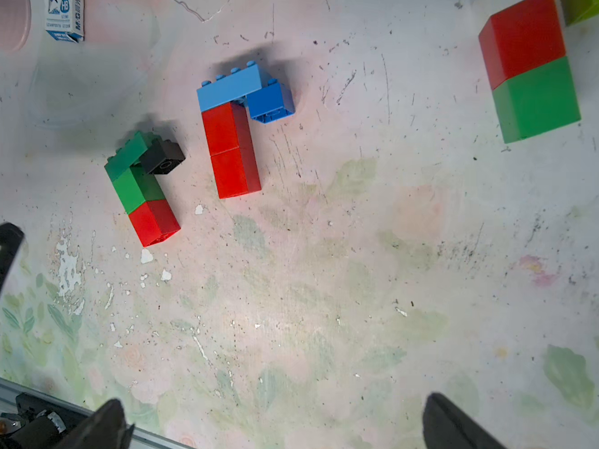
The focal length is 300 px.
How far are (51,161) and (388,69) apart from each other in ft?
1.440

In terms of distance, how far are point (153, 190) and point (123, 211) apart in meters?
0.074

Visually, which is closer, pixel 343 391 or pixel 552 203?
pixel 552 203

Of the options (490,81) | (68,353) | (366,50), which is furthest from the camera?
(68,353)

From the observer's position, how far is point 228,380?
1.170 ft

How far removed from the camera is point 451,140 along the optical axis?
26.1 cm

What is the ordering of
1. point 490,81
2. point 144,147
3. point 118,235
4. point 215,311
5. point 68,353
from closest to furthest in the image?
1. point 490,81
2. point 144,147
3. point 215,311
4. point 118,235
5. point 68,353

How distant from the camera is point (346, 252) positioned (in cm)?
29.7

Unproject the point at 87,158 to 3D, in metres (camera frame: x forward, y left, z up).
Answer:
(0.373, 0.277, 0.081)

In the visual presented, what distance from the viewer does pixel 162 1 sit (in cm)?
31.4

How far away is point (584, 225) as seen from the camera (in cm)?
24.6

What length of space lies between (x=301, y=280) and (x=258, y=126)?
0.151 metres

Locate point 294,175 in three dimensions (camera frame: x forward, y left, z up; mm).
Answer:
(300, 6, 44)

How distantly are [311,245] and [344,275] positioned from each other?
42 millimetres

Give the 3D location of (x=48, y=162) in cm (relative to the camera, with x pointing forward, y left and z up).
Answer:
(39.5, 35.5, 8.2)

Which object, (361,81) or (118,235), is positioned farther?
(118,235)

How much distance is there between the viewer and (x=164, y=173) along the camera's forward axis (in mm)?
336

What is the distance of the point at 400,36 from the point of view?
0.855ft

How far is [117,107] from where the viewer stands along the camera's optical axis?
1.142 ft

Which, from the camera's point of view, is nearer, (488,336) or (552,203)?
(552,203)

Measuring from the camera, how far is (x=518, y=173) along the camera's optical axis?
9.94 inches

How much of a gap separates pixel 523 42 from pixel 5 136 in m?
0.614

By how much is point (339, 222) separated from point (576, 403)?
229mm
